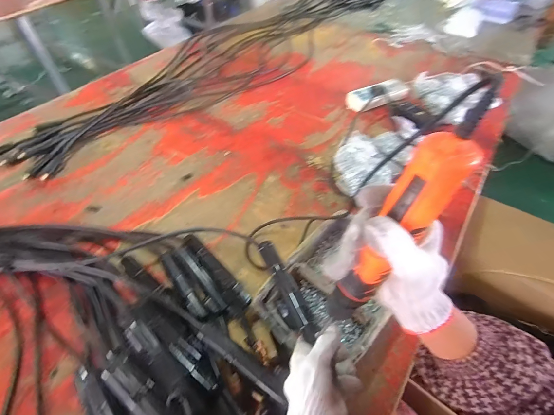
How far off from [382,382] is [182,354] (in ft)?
0.964

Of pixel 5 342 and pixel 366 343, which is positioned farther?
pixel 5 342

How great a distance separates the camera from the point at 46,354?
1.510 ft

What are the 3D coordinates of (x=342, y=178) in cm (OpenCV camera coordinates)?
(15.4, -6.9, 69.1)

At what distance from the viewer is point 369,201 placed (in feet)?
0.873

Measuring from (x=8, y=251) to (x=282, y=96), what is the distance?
823 millimetres

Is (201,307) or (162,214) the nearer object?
(201,307)

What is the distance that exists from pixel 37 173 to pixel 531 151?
2598 millimetres

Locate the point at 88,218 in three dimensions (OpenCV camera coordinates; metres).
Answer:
(-0.407, 0.025, 0.633)

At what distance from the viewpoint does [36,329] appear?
1.596ft

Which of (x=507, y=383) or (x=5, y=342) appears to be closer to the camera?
(x=507, y=383)

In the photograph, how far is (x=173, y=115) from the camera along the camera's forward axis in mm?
896

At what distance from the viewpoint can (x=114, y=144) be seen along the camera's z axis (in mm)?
802

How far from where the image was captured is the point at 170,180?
713 millimetres

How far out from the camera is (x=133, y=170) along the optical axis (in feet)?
2.403

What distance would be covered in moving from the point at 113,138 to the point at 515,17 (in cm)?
183.3

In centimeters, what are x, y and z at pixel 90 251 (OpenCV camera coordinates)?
(-37.0, 8.8, 58.1)

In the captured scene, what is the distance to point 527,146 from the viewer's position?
2003 millimetres

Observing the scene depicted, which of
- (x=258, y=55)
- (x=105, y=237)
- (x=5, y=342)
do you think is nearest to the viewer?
(x=5, y=342)

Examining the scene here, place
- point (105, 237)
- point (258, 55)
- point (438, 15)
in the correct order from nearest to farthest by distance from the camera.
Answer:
point (105, 237), point (258, 55), point (438, 15)

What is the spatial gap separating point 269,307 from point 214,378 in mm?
124

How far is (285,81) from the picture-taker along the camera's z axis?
1.038 m

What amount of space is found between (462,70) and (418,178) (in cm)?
115.4
